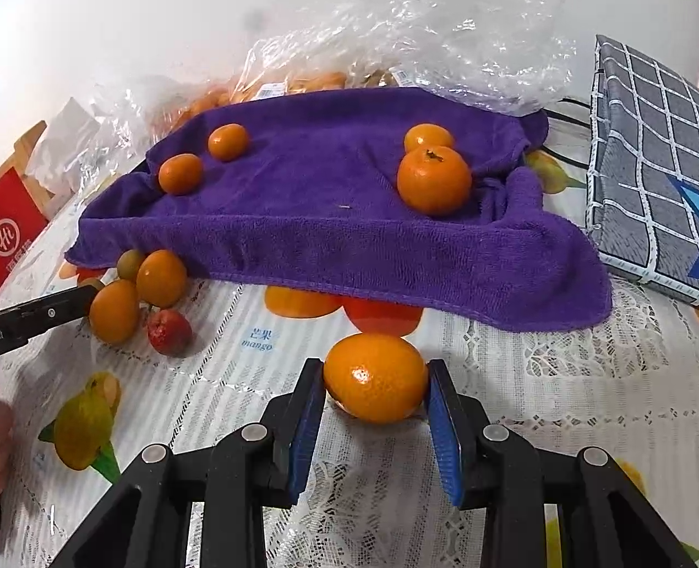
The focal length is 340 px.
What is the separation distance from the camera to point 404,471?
0.350ft

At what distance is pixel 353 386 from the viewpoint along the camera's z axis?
0.104 metres

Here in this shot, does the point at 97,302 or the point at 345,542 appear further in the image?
the point at 97,302

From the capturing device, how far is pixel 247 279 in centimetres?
18.3

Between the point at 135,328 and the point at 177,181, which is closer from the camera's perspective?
the point at 135,328

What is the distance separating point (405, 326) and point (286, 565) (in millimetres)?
113

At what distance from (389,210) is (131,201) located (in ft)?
0.754

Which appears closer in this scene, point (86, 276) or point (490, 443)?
point (490, 443)

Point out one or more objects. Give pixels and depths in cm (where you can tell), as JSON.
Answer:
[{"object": "orange", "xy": [374, 377], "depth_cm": 10.3}, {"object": "red bag", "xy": [3, 235]}]

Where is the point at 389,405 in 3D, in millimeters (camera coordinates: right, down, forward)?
(12, 38, 102)

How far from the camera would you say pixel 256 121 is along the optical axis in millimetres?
321

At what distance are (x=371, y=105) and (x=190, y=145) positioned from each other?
19.5 cm

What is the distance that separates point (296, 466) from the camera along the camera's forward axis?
0.072 m

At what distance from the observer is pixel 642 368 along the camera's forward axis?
0.105 m

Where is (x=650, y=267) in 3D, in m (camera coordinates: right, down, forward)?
(0.149, -0.008, 0.119)

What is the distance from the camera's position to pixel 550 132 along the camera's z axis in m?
0.253

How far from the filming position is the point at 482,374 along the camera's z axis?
126 millimetres

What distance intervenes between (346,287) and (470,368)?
0.069 m
